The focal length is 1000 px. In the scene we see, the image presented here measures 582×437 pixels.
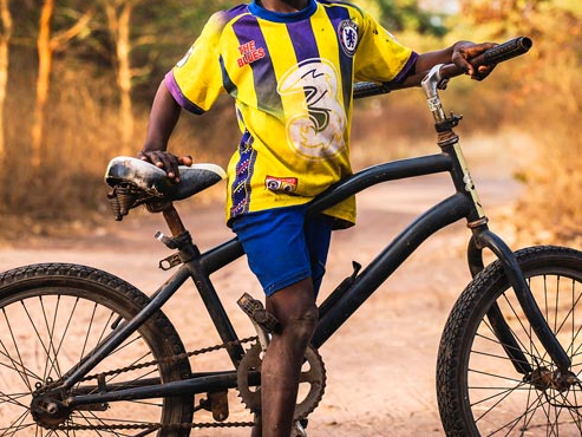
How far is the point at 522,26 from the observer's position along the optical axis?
30.5 feet

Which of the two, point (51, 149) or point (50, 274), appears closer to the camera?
point (50, 274)

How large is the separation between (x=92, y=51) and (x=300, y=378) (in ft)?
54.8

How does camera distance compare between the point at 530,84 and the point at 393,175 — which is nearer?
the point at 393,175

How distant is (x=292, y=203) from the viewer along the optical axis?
2.93 metres

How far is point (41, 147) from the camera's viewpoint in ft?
39.8

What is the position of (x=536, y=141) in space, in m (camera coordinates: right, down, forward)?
(2.62, -0.82, 10.60)

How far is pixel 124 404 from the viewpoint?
4417 mm

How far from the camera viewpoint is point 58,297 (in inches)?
126

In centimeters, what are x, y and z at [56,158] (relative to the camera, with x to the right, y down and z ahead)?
(-287, -73, 1224)

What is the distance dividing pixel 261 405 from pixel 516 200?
370 inches

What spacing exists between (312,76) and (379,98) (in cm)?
2674

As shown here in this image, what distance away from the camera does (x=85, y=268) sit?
3.07 meters

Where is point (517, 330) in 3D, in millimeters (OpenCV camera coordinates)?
(1345, 661, 5913)

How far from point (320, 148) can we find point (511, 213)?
28.2 feet

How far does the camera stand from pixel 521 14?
30.2 feet

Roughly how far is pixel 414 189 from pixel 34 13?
23.2 feet

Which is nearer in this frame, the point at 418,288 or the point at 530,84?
the point at 418,288

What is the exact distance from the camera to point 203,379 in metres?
3.05

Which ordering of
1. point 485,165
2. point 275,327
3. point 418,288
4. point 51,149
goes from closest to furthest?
point 275,327, point 418,288, point 51,149, point 485,165

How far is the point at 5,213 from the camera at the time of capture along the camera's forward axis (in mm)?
10746

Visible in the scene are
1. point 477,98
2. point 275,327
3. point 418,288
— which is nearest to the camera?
point 275,327

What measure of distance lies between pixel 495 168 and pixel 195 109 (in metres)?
19.0
